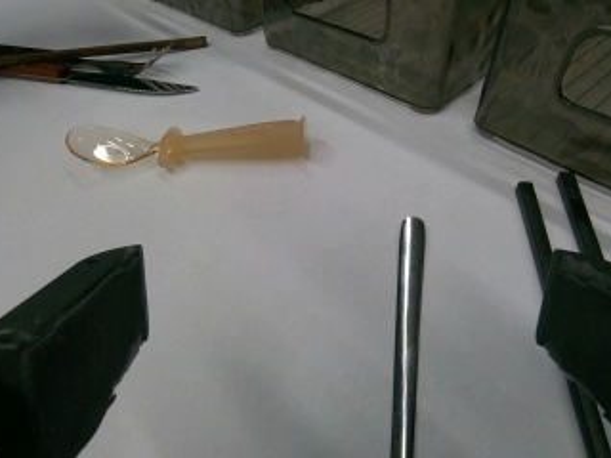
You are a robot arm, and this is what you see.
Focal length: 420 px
Give an estimate of the distance between the metal rod at x=409, y=325 and the spot at pixel x=442, y=268. Measure in cm. Reply in plain English.
=> Around 2.9 cm.
What is the depth value of the metal rod at x=409, y=325? Measure in cm. Reply in plain English.
=> About 14.9 cm.
If I'm looking through this camera, how far away is the spot at pixel x=294, y=380? Measure in cm. Reply in plain English.
=> It's about 13.9 cm away.
Can you tell me whether the spot at pixel x=442, y=268 or the spot at pixel x=159, y=102 is closer to the camera? Reply in plain English.
=> The spot at pixel x=442, y=268 is in front.
Is distance camera to the spot at pixel x=235, y=300 smaller than 10 cm?
=> nope
Would you say the spot at pixel x=526, y=338 sits under 20 cm away from the camera?
=> yep
